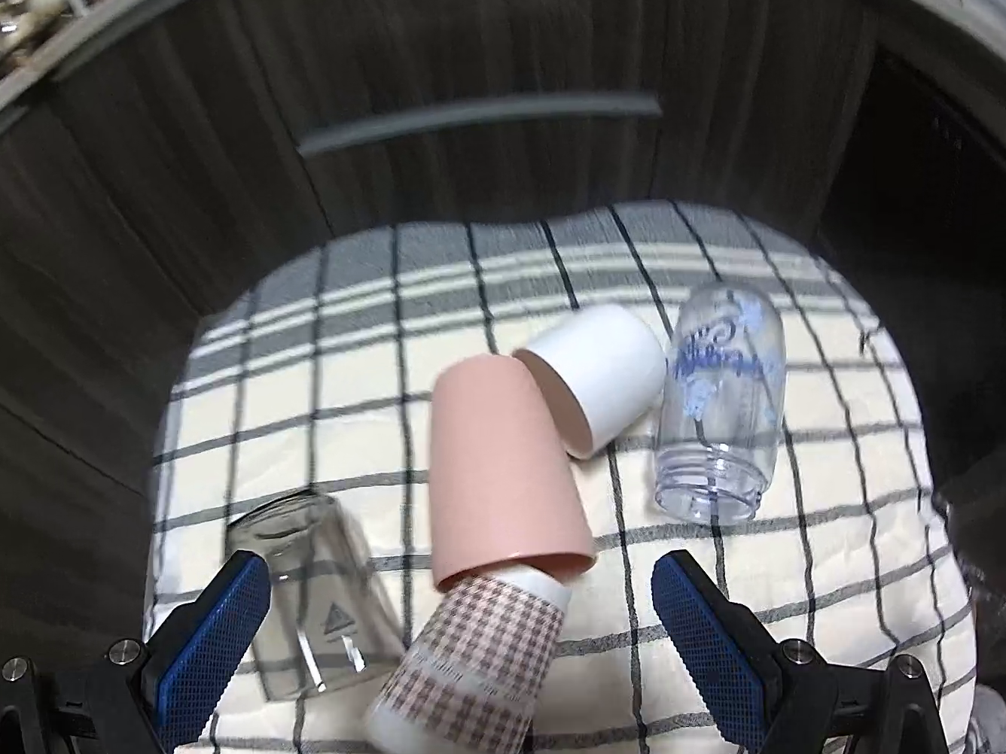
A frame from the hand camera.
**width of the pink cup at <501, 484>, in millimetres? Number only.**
62

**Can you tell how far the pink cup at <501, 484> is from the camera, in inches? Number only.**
7.3

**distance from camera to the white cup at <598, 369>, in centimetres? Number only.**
20.9

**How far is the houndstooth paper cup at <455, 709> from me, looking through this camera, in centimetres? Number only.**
14.9

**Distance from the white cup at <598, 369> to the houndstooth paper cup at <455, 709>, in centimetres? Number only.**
15.9

